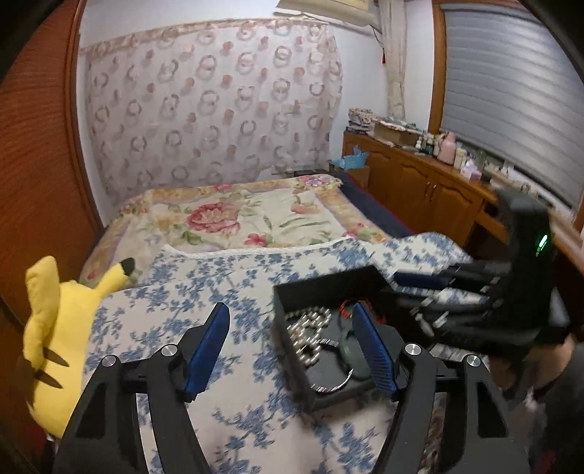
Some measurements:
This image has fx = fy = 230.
**Please give distance of the point at [180, 104] from the point at [275, 128]. (Unit: feet) Tell me briefly.**
Roughly 2.9 ft in a straight line.

**Would you say the point at [236, 170] lies more than 4.1 ft from where the camera is?**
yep

**Estimate the camera's range to the point at [428, 108]. (Unit: feet) Tell me briefly.**
Maybe 4.6 ft.

**Check if the point at [366, 99] is closer to camera than the point at [180, 104].**
nope

**distance camera the point at [340, 108]
(Unit: feet) Tell me briefly.**
About 6.2 ft from the camera.

**At what distance from the camera does the point at [275, 128] appear, in feet? Tell me briefly.**
About 5.9 ft.

